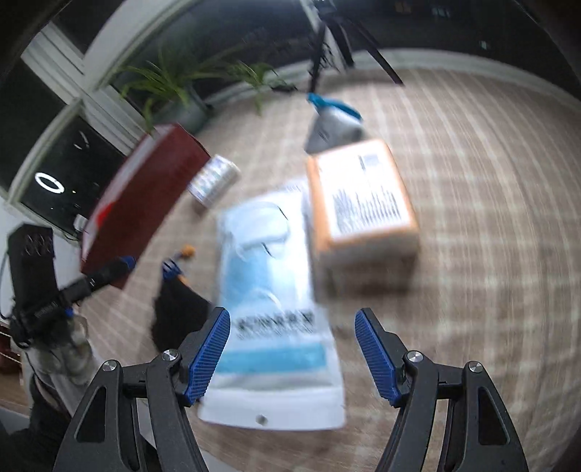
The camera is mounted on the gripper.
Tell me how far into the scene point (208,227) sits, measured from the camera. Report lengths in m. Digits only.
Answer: 0.295
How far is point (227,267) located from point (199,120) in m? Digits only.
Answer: 0.429
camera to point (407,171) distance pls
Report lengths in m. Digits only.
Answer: 0.210
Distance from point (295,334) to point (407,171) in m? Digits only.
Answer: 0.201
